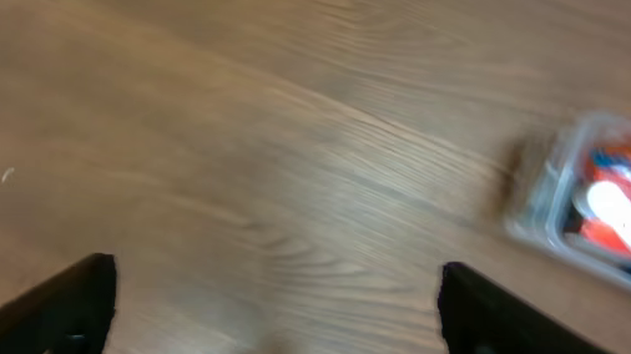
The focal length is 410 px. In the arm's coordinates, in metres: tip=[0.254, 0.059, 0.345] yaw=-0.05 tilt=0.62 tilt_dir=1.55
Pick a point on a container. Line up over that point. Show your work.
Container: at (530, 193)
Where the gripper would land: (280, 216)
Offset right in the picture ≈ 0.247 m
Offset up in the picture ≈ 0.025 m
Picture right, in the arm's axes = (cos(yaw), sin(yaw)) = (cos(-0.05), sin(-0.05)) = (0.999, -0.050)
Picture up, in the arm's axes = (-sin(yaw), cos(yaw)) = (0.050, 0.999)
Move = offset right · picture right + offset up · picture up = 0.247 · (0.999, -0.050) + 0.025 · (0.050, 0.999) = (0.248, 0.013) m
Goal = tip + move = (0.254, 0.059) + (0.248, 0.013) = (0.502, 0.072) m
Length of the move = √(0.248² + 0.013²) = 0.248 m
Lined up to begin with (within 0.02 m)? 0.248 ≥ 0.02, so no
